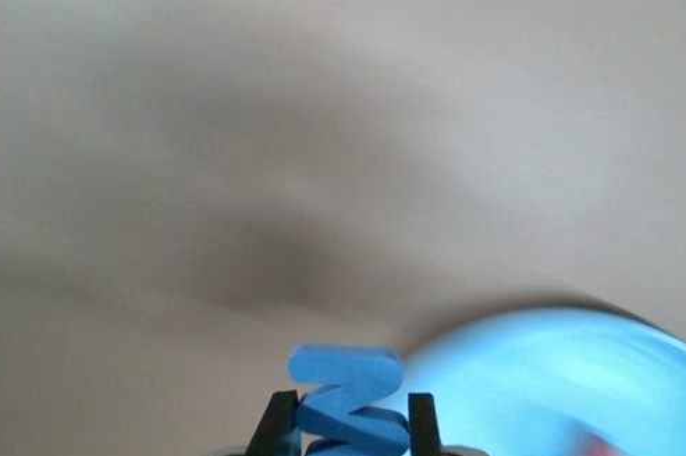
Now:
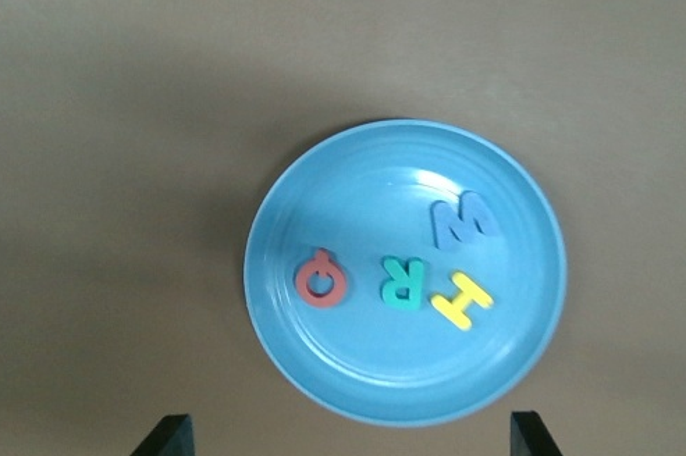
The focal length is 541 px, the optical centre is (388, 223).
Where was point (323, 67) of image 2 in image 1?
[489, 211]
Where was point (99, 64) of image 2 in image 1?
[188, 157]
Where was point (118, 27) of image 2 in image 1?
[224, 113]
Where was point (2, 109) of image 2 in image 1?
[44, 193]
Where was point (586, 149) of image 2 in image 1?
out of view
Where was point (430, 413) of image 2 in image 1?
out of view
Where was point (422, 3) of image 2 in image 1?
[637, 151]
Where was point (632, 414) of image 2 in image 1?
out of view
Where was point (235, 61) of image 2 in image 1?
[373, 184]
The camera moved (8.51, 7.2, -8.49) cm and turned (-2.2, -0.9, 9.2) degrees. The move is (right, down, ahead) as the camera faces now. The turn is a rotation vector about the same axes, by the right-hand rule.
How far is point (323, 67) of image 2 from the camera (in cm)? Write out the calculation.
Match in image 1: (489, 211)
Lens distortion: small
Without the rotation = (489, 211) rotated by (2.2, 0.9, -9.2) degrees = (493, 173)
Shift in x = 493 − 323 = 170 px
Pixels from centre = 493 − 388 = 105 px
Depth = (focal length × move right − pixels from centre × move ahead) / shift = (541 × 8.51 − 105 × (-8.49)) / 170 = (4603.91 − (-891.45)) / 170 = 5495.36 / 170 = 32.3 cm
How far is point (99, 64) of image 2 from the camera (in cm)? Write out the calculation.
Match in image 1: (188, 157)
Lens distortion: small
Without the rotation = (188, 157) rotated by (2.2, 0.9, -9.2) degrees = (187, 169)
Shift in y = 169 − 64 = 105 px
Pixels from centre = 169 − 223 = -54 px
Depth = (focal length × move down − pixels from centre × move ahead) / shift = (541 × 7.2 − (-54) × (-8.49)) / 105 = (3895.2 − 458.46) / 105 = 3436.74 / 105 = 32.7 cm
